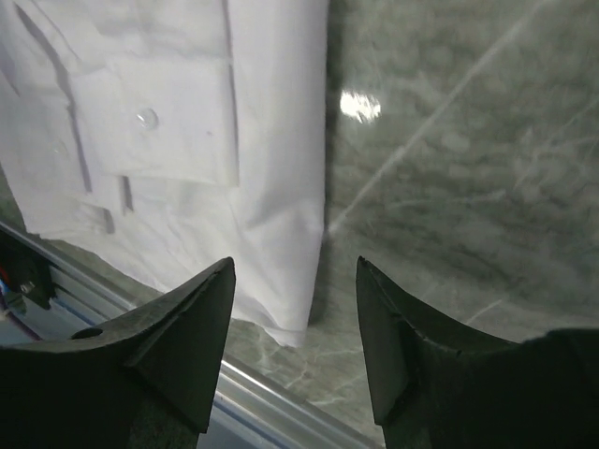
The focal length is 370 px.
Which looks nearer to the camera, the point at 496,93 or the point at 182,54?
the point at 496,93

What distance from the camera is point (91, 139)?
213 mm

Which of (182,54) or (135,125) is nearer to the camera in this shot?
(182,54)

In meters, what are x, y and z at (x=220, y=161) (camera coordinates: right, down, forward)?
(-0.041, -0.029, 0.176)

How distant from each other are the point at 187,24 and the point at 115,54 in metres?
0.048

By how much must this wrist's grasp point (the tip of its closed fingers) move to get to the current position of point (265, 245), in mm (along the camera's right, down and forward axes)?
(-15, -7, 27)

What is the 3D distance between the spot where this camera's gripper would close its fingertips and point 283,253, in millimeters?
31

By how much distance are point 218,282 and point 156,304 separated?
0.028 m

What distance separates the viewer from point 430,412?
61 millimetres

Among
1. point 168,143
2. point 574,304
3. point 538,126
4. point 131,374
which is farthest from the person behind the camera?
point 168,143

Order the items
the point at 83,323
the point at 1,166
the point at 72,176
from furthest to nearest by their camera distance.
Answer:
1. the point at 83,323
2. the point at 1,166
3. the point at 72,176

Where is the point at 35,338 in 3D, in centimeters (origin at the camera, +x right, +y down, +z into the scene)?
(-32.4, 13.8, 43.3)

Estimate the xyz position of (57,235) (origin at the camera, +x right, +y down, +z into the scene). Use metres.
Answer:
(-0.195, 0.010, 0.285)

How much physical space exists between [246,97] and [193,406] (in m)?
0.115

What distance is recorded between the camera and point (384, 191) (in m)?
0.159

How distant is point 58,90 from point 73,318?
0.249m

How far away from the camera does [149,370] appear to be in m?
0.070

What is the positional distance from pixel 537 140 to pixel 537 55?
0.090 feet

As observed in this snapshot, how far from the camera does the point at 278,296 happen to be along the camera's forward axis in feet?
0.626

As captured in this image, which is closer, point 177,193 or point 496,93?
point 496,93

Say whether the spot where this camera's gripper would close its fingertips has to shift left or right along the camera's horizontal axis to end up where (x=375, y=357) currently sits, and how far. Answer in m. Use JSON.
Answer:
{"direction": "right", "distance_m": 0.025}

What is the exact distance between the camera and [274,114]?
0.469 feet

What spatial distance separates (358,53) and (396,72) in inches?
0.63

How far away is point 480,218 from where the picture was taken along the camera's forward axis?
0.146 m

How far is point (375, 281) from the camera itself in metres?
0.114

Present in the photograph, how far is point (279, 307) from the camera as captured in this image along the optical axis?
0.631 ft

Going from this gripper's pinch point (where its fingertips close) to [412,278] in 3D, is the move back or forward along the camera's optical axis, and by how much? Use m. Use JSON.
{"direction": "forward", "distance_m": 0.023}
